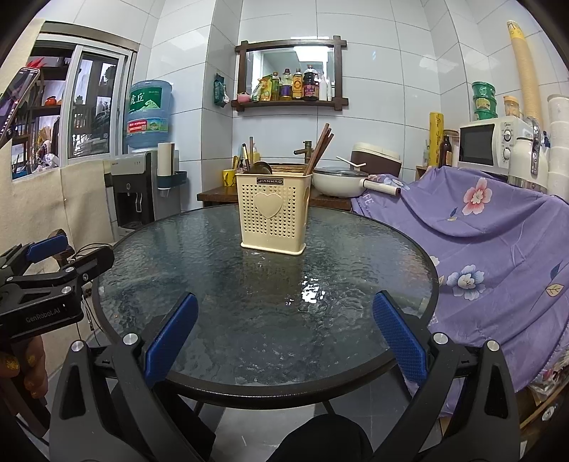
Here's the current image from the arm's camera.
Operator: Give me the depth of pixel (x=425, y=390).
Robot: 1.6 inches
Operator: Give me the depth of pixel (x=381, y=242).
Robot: 20.0 inches
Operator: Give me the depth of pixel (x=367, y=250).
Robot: 18.2 inches
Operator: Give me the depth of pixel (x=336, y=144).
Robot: 52.1 inches
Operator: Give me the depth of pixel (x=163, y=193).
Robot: 38.9 inches
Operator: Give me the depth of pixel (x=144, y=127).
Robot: 34.4 inches
